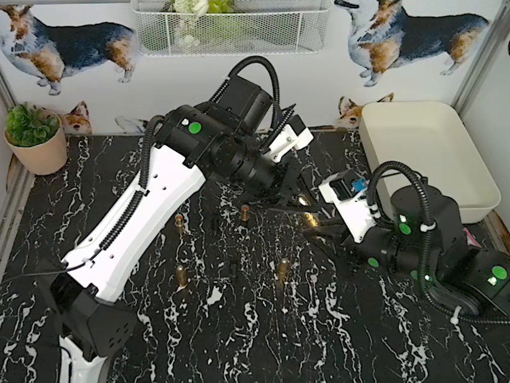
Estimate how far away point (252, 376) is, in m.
0.833
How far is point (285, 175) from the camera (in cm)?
60.5
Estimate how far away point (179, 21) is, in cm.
89.3
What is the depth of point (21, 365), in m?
0.853
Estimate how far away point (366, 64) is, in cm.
111.7
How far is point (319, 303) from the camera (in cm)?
92.7
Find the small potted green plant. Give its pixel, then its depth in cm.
(36, 136), 105.2 cm
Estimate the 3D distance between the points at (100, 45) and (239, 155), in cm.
62.8
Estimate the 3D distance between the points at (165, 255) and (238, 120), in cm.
52.3
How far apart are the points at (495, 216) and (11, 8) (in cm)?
123.6
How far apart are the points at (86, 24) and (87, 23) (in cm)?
0.4
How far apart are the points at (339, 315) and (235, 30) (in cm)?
61.3
